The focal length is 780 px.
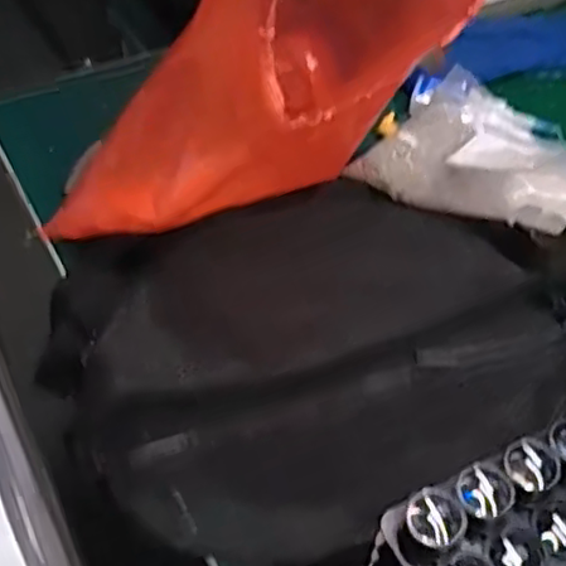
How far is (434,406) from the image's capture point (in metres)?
0.42

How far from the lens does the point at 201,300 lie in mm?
441

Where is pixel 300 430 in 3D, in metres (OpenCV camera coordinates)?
(0.010, 0.081, 0.425)

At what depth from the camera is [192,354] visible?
17.07 inches

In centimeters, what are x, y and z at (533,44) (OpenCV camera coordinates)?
(24.3, -23.0, 76.1)

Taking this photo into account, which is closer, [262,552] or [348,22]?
[262,552]

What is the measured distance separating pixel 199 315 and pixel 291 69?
0.741ft

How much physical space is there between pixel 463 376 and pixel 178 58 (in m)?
0.23

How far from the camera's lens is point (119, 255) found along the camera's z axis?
1.688 ft

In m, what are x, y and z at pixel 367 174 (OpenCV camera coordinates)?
(0.062, -0.079, 0.571)

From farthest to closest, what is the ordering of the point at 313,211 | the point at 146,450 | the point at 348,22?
1. the point at 348,22
2. the point at 313,211
3. the point at 146,450

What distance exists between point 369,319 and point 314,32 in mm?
218

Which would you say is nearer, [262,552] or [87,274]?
[262,552]

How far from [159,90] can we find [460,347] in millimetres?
220

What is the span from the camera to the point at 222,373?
1.424ft

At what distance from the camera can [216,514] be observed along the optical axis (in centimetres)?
40.1

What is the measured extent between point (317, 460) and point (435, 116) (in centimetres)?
31.5

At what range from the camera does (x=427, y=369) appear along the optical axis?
43.4 cm

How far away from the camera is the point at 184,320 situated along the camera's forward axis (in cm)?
43.9

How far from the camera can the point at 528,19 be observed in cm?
79.0

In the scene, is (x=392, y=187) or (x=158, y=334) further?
(x=392, y=187)

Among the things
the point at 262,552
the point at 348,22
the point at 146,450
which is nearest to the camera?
the point at 262,552
